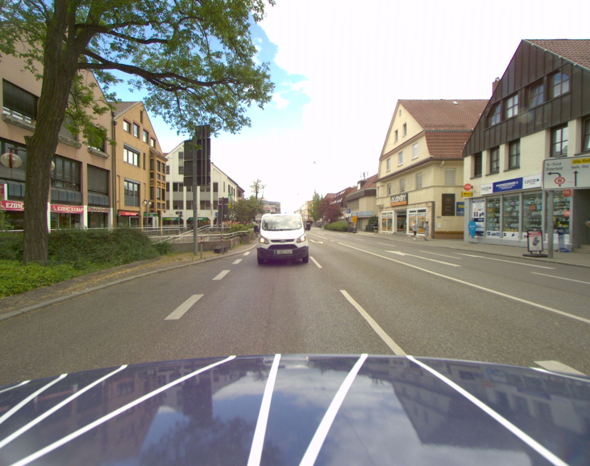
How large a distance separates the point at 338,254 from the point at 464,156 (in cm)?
1369

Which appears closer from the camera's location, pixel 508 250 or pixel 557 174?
pixel 557 174

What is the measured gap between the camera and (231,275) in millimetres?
8372

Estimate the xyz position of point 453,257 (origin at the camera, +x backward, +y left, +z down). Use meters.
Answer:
(-12.42, -7.28, 1.13)

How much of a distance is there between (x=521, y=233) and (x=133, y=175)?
1263 inches

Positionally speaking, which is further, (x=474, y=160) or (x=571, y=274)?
(x=474, y=160)

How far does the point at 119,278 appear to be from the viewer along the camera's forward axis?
24.4 ft

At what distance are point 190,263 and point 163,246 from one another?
2614mm

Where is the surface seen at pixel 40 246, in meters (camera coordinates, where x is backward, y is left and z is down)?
(-6.45, 6.87, 0.36)

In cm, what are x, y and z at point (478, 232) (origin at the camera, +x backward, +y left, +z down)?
(-1880, -1269, -4)

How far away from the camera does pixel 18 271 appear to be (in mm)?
5770

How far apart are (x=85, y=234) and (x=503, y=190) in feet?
72.4

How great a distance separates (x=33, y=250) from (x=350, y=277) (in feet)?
28.6

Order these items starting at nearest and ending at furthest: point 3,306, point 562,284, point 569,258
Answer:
1. point 3,306
2. point 562,284
3. point 569,258

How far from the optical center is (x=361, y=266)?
9.68m

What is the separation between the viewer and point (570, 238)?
13157 mm

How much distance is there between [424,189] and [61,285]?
26.8 metres

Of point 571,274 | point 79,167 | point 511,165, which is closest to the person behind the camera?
point 571,274

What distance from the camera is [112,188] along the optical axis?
22255 millimetres

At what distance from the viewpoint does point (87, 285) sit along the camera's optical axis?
637cm

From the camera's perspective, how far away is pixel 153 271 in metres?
8.64

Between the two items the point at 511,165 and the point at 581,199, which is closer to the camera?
the point at 581,199

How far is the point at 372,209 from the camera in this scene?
50018mm
